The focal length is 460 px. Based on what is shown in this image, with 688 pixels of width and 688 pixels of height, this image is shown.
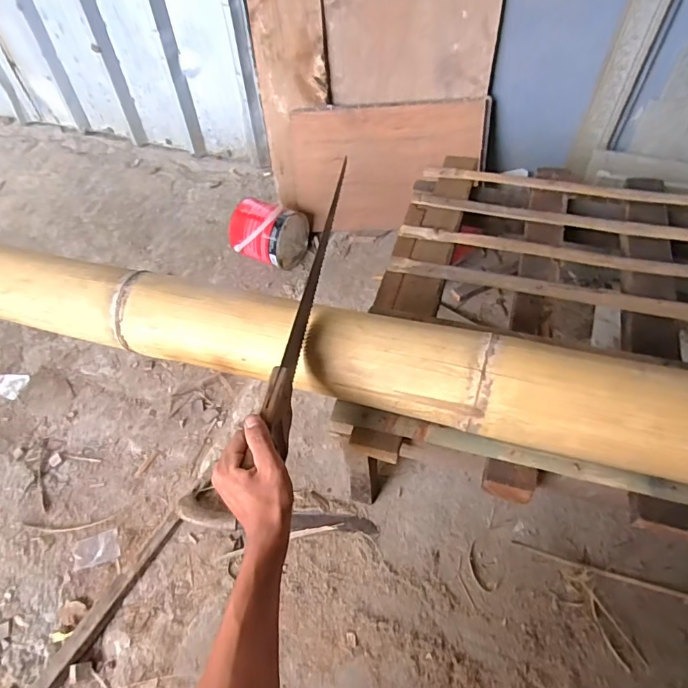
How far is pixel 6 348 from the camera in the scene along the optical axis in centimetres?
117.1

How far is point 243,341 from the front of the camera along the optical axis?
577 mm

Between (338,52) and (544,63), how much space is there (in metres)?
0.456

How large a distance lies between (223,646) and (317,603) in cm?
42.3

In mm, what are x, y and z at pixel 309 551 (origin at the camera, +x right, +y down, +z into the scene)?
(-61, 369, 786)

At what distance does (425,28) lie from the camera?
1.073m

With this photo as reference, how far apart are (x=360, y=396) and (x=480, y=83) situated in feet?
3.002

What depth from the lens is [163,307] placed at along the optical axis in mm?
600

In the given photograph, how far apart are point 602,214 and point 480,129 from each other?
1.441 feet

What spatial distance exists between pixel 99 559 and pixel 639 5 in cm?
143.8

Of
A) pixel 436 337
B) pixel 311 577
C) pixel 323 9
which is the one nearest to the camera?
pixel 436 337

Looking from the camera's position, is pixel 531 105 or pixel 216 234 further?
pixel 216 234

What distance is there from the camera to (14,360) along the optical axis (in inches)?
45.43

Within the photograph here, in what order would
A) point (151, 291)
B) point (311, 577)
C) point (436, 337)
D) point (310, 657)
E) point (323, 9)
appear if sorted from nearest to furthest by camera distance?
point (436, 337)
point (151, 291)
point (310, 657)
point (311, 577)
point (323, 9)

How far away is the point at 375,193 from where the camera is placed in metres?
1.286

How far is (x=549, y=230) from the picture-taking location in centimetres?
79.5

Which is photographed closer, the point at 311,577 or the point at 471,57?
the point at 311,577

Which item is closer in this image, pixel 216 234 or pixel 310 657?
pixel 310 657

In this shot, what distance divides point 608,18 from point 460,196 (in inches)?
18.75

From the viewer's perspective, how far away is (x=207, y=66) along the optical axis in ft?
4.662

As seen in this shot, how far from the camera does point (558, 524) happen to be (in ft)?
2.628

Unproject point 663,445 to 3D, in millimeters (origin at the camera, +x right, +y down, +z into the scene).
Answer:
(309, 101, 450)

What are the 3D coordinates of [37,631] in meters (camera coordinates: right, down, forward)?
(-0.536, 0.504, 0.750)
